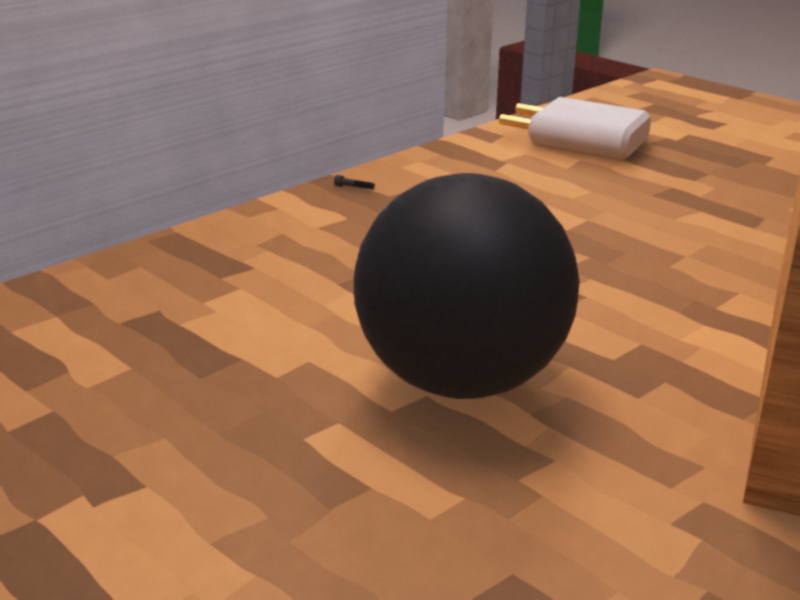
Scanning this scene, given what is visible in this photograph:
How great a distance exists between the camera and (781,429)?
23.9 centimetres

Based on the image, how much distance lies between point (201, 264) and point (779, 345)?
7.94 inches

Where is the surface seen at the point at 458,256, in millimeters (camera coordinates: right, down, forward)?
(14, -10, 254)

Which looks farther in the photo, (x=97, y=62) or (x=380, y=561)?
(x=97, y=62)

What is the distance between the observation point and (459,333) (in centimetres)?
25.6

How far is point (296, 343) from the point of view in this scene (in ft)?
1.03

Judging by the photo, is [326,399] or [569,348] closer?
[326,399]

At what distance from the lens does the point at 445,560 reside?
0.23 meters

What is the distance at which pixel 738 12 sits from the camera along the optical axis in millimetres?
3732

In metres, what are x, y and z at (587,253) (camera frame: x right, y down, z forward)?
(0.066, -0.016, 0.373)

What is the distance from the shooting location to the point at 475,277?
25.3cm

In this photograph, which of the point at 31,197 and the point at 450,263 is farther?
the point at 31,197

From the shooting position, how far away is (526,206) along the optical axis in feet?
0.87

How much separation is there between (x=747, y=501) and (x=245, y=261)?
0.19 m

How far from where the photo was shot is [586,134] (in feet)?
1.49

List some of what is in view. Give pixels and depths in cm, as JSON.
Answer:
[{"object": "ball", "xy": [466, 286], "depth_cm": 25.3}]

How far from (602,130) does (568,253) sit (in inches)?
7.77

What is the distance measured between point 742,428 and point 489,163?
0.20m
